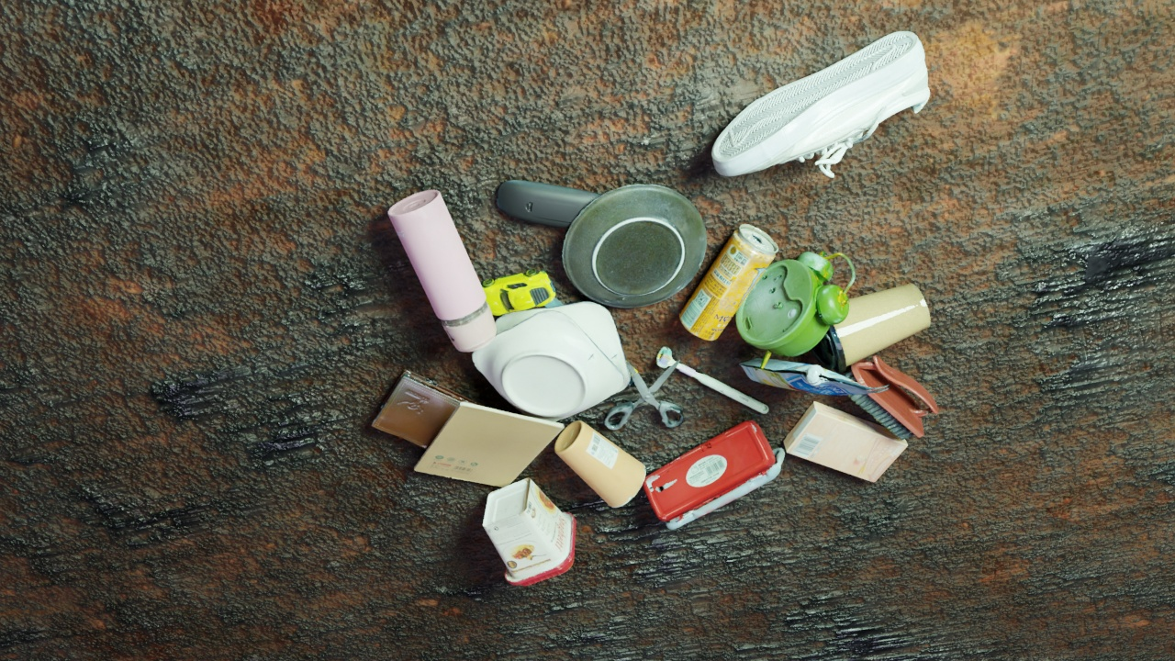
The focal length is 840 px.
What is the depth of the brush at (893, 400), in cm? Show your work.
Opposite edges: (851, 366), (924, 428)
True span across the view ≈ 13.0 cm
Span in the image = sqrt((924 - 851)^2 + (428 - 366)^2) = 96 px
Distance from the camera = focal length * true span / span in the image = 840 * 13.0 / 96 = 113.8 cm
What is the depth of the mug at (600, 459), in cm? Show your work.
Opposite edges: (565, 427), (635, 496)
True span across the view ≈ 14.0 cm
Span in the image = sqrt((635 - 565)^2 + (496 - 427)^2) = 98 px
Distance from the camera = focal length * true span / span in the image = 840 * 14.0 / 98 = 120.0 cm
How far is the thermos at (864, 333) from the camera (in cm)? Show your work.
Opposite edges: (813, 354), (923, 295)
True span across the view ≈ 15.8 cm
Span in the image = sqrt((923 - 813)^2 + (354 - 295)^2) = 125 px
Distance from the camera = focal length * true span / span in the image = 840 * 15.8 / 125 = 106.2 cm
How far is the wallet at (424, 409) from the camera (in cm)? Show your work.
Opposite edges: (372, 426), (466, 400)
True span across the view ≈ 13.6 cm
Span in the image = sqrt((466 - 372)^2 + (426 - 400)^2) = 98 px
Distance from the camera = focal length * true span / span in the image = 840 * 13.6 / 98 = 116.6 cm
